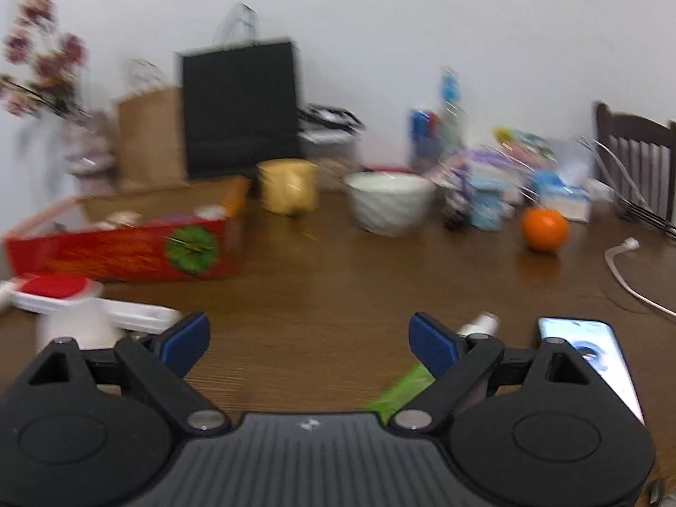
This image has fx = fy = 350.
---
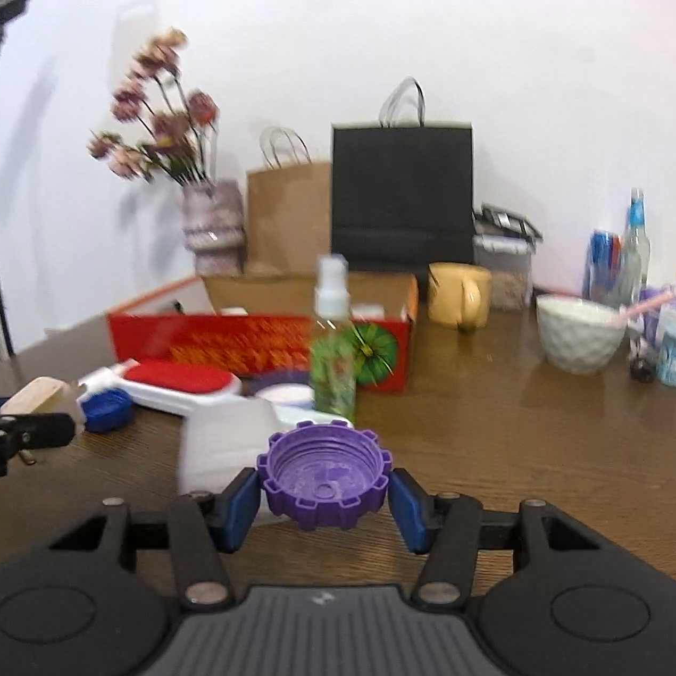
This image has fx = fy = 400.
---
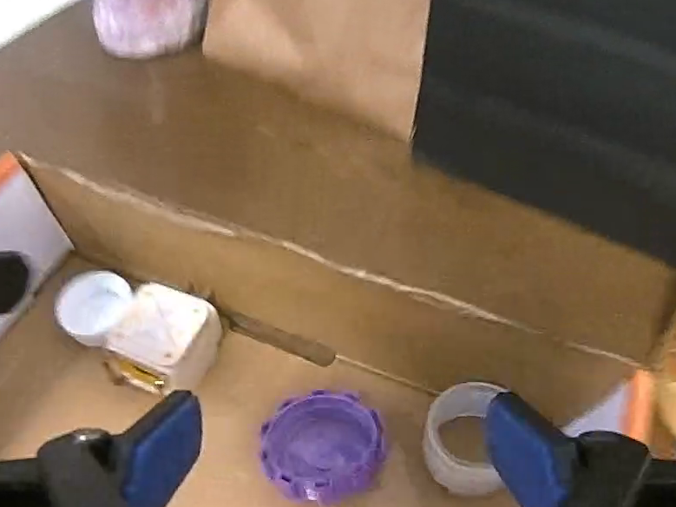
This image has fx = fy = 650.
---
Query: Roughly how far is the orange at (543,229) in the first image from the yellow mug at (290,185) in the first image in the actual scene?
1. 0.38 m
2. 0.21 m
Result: 1
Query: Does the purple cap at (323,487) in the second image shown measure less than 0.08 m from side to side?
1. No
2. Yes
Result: 2
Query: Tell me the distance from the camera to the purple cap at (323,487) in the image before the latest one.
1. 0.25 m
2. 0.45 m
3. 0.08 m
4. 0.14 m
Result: 4
